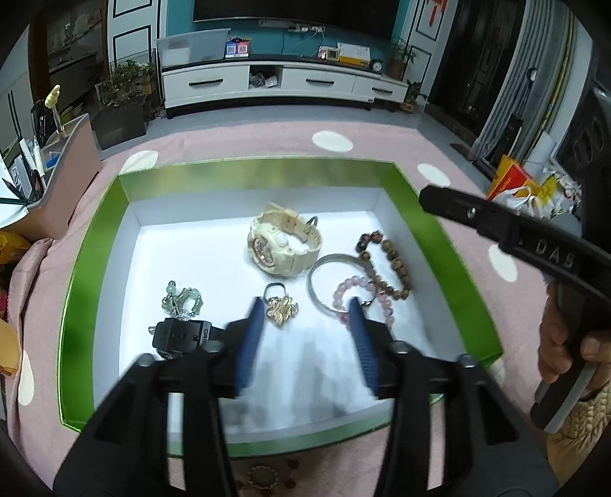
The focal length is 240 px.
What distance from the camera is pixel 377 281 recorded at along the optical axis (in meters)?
0.207

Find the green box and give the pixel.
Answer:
(92,245)

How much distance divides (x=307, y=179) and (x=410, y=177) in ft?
0.722

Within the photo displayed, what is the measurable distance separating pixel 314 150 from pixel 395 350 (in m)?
0.334

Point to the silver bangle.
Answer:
(325, 264)

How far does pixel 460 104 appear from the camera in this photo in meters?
1.943

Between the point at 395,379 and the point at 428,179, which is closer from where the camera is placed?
the point at 395,379

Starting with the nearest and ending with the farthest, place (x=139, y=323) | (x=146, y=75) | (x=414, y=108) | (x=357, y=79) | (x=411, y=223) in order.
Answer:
(x=139, y=323), (x=411, y=223), (x=146, y=75), (x=357, y=79), (x=414, y=108)

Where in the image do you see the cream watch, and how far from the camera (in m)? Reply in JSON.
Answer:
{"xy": [283, 249], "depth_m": 0.177}

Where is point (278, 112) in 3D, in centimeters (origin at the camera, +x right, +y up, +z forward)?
(-19.0, 91.7, 148.2)

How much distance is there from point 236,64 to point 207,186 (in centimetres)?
153.4

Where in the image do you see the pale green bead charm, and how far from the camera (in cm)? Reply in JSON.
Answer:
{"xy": [182, 300], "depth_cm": 17.0}

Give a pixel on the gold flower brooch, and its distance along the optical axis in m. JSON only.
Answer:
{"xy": [282, 309], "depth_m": 0.180}

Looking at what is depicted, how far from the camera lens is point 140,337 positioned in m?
0.145

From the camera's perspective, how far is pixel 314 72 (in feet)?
4.566

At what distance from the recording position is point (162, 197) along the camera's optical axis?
191mm

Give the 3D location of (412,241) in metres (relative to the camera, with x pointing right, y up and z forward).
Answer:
(0.101, 0.001, 0.205)

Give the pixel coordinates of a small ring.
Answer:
[276, 288]

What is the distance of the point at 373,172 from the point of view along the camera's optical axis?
22.6 centimetres

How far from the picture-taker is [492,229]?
0.090 meters

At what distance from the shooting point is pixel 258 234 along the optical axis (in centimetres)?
18.2

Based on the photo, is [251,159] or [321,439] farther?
[251,159]

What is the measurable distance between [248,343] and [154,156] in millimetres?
339
